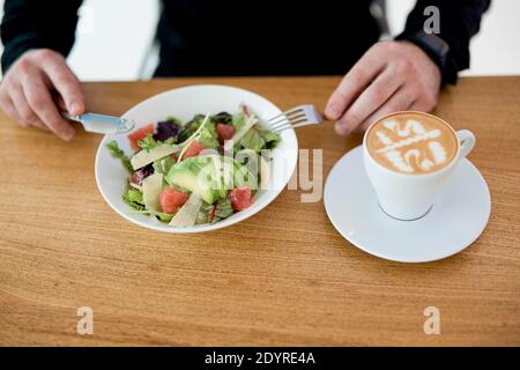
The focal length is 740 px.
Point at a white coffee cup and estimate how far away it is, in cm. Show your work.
Pixel: (413, 186)
Endpoints: (378, 198), (474, 145)
Span in pixels = sqrt((474 - 378)^2 + (198 - 145)^2) = 110 px
Physical span: about 10.4 cm
Distance from the camera = focal length * physical span / span in pixels = 740 * 10.4 / 110 = 70.0 cm
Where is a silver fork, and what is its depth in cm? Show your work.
Pixel: (296, 118)
Endpoints: (269, 124), (320, 113)
Span in pixels = sqrt((320 - 269)^2 + (124 - 113)^2) = 52 px
Physical span: about 5.9 cm
Distance from the camera = focal length * physical span / span in pixels = 740 * 5.9 / 52 = 84.0 cm
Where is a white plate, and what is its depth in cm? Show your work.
Pixel: (185, 112)
Endpoints: (95, 168), (294, 131)
Span in pixels = sqrt((294 - 95)^2 + (168 - 131)^2) = 202 px
Physical span: about 23.6 cm
Distance from the camera = focal length * physical span / span in pixels = 740 * 23.6 / 202 = 86.5 cm
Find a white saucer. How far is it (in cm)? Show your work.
Pixel: (406, 235)
Endpoints: (325, 206), (487, 222)
Span in pixels = sqrt((487 - 325)^2 + (222 - 206)^2) = 163 px
Physical span: about 16.2 cm
Distance from the camera = focal length * physical span / span in pixels = 740 * 16.2 / 163 = 73.5 cm
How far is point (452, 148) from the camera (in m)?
0.703
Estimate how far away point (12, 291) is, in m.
0.729
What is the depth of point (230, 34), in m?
1.072
